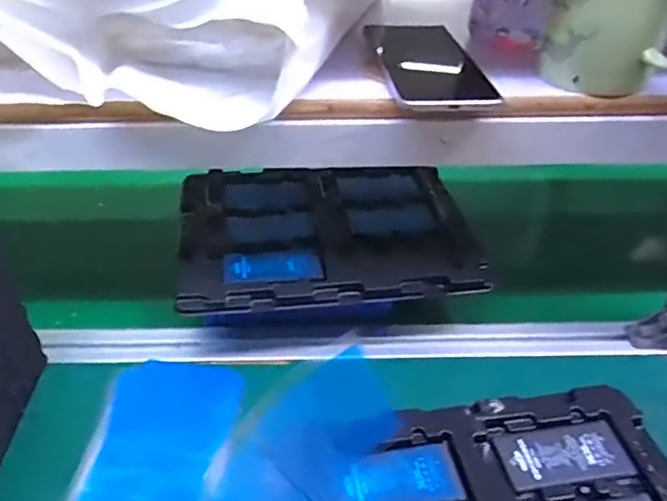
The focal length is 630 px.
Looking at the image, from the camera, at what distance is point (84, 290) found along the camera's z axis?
3.425ft

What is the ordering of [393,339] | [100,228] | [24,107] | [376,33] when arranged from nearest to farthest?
[24,107] → [393,339] → [376,33] → [100,228]

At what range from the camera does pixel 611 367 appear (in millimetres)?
587

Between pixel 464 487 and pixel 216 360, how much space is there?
0.827 feet

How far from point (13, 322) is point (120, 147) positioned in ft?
0.559

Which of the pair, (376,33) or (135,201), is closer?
(376,33)

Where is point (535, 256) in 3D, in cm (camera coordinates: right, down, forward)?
(31.5, 1.0, 100.9)

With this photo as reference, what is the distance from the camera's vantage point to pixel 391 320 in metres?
0.616

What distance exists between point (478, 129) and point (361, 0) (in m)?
0.155

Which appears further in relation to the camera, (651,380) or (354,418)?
(651,380)

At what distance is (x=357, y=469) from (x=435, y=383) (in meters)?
0.154

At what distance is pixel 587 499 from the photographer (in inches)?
17.00

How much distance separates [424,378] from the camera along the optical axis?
0.574 metres

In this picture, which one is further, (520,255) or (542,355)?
(520,255)

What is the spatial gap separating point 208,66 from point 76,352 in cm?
29.1

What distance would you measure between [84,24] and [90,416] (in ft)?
1.025

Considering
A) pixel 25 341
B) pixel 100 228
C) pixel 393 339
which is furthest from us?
pixel 100 228

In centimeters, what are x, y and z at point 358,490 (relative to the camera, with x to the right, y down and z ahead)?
(1.7, 16.2, 43.1)

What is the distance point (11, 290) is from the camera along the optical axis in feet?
1.693

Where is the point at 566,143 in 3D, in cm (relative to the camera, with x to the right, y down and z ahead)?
(18.4, -8.5, 51.2)

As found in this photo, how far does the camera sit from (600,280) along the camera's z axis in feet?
3.392

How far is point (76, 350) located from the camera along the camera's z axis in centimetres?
58.4

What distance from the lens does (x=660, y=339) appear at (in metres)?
0.604
